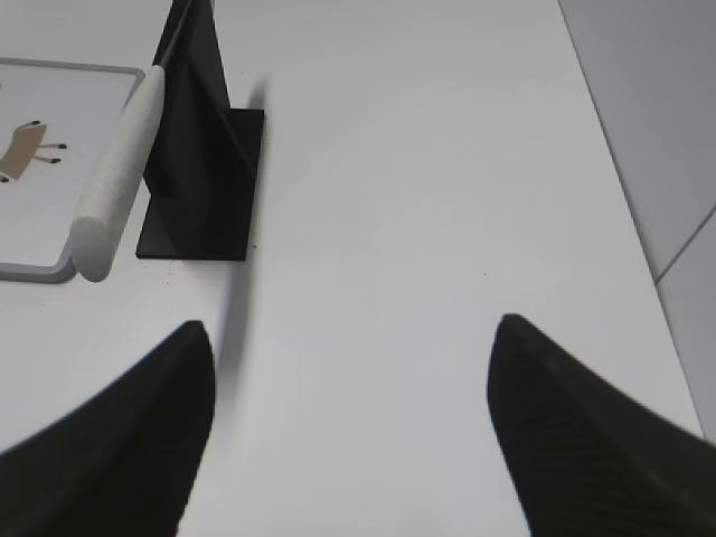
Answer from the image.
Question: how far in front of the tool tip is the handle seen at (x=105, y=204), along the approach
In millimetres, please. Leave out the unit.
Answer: 135

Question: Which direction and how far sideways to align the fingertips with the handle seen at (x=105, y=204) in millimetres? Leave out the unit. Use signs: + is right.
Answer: -108

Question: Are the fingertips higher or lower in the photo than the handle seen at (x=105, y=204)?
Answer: lower

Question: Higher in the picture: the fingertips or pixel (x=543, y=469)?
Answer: the fingertips

